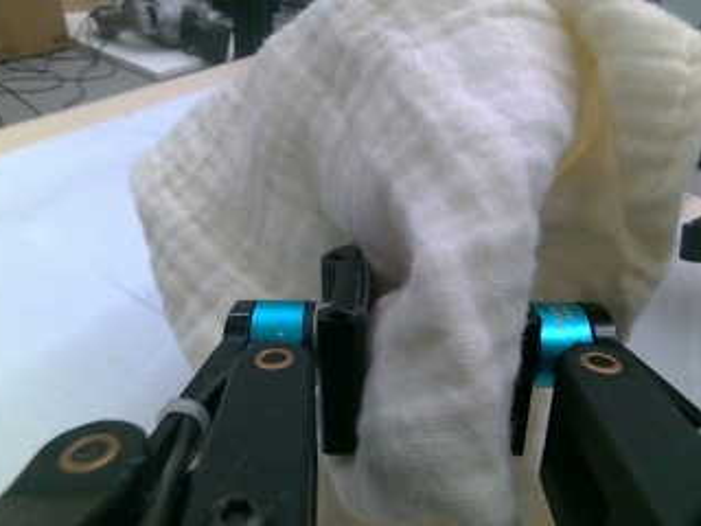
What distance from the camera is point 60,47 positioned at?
6.909 feet

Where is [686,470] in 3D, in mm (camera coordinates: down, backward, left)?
(23, -51, -37)

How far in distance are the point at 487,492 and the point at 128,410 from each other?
6.61 inches

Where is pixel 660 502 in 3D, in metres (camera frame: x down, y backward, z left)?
(0.025, -0.047, -0.032)

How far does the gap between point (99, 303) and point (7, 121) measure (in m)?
1.78

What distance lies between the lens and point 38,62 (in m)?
1.99

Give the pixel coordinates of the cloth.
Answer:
[423, 141]

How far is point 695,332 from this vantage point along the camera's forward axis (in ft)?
0.92

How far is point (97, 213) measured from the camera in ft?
0.95

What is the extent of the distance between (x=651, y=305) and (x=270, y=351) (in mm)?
299

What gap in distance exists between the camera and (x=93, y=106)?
1.388 ft

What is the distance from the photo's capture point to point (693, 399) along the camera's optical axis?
0.787 ft

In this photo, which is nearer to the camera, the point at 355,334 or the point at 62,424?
the point at 355,334

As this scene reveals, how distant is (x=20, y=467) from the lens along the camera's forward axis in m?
0.17

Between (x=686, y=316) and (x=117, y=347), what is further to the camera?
(x=686, y=316)

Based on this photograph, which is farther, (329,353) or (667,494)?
(329,353)

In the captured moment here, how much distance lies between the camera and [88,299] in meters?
0.24

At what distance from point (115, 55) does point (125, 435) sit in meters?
2.43
